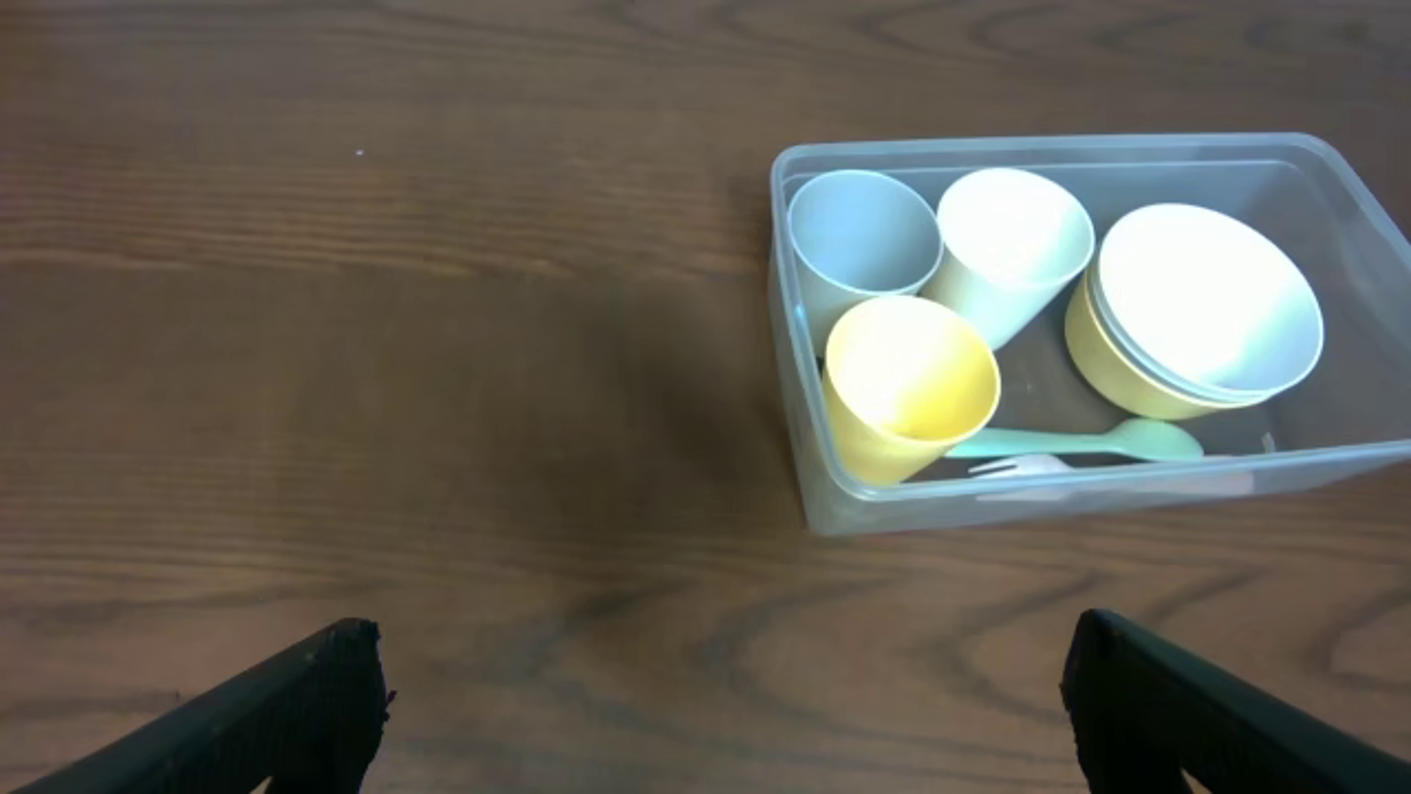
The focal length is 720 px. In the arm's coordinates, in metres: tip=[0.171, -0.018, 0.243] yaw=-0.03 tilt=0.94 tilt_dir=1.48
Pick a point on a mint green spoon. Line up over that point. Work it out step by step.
Mint green spoon: at (1149, 440)
Spot straight below the gripper: (657, 734)
Gap right in the picture ≈ 0.266 m
Gap up in the picture ≈ 0.150 m
Picture right, in the arm's axes = (cos(yaw), sin(yaw)) = (cos(-0.03), sin(-0.03)) = (1.000, -0.030)
Picture up, in the arm's axes = (-sin(yaw), cos(yaw)) = (0.030, 1.000)
Move = gap right × picture right + gap up × picture up = 0.266 × (1.000, -0.030) + 0.150 × (0.030, 1.000) = (0.271, 0.142) m
Target = tip + move = (0.171, -0.018) + (0.271, 0.142) = (0.442, 0.124) m
Length of the move = √(0.271² + 0.142²) = 0.306 m
Lined up before moving (within 0.02 m)? 0.306 ≥ 0.02, so no
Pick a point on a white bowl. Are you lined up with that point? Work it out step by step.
White bowl: at (1207, 305)
Spot straight below the gripper: (657, 734)
Gap right in the picture ≈ 0.304 m
Gap up in the picture ≈ 0.224 m
Picture right, in the arm's axes = (cos(yaw), sin(yaw)) = (cos(-0.03), sin(-0.03)) = (1.000, -0.030)
Picture up, in the arm's axes = (-sin(yaw), cos(yaw)) = (0.030, 1.000)
Move = gap right × picture right + gap up × picture up = 0.304 × (1.000, -0.030) + 0.224 × (0.030, 1.000) = (0.311, 0.215) m
Target = tip + move = (0.171, -0.018) + (0.311, 0.215) = (0.482, 0.197) m
Length of the move = √(0.311² + 0.215²) = 0.378 m
Lined up (within 0.02 m)? 0.378 ≥ 0.02, so no
